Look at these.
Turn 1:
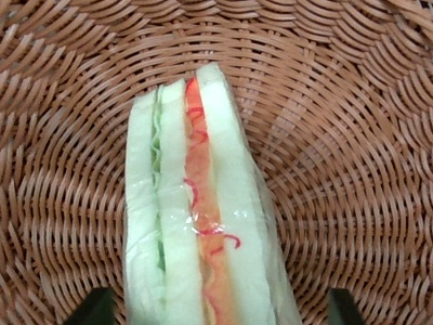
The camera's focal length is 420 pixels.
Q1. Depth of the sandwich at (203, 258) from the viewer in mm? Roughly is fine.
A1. That's 141 millimeters.

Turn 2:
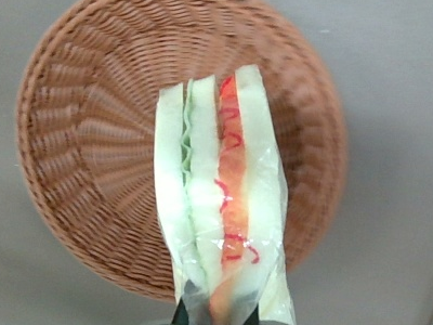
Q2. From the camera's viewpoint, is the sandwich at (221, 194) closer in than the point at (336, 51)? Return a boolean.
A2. True

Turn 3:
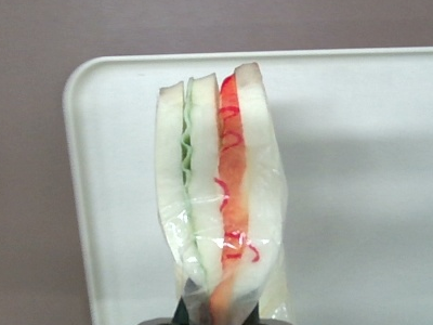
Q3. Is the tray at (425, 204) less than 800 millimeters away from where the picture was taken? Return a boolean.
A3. True

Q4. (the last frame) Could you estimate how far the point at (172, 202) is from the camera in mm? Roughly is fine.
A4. 153 millimeters or so.

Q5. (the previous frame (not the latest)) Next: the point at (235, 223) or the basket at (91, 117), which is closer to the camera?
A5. The nearer one is the point at (235, 223).

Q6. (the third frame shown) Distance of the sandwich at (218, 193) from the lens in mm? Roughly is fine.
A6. Roughly 151 millimeters from the viewpoint.

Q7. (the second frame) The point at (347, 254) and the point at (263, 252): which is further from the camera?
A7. I think the point at (347, 254).

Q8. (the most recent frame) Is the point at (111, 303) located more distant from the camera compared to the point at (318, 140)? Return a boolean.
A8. True

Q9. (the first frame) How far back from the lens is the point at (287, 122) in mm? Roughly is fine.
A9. Somewhere near 212 millimeters.

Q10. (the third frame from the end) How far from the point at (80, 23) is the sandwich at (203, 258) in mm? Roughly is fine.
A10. Looks like 127 millimeters.

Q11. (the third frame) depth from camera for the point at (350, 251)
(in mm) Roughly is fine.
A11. Maybe 319 millimeters.

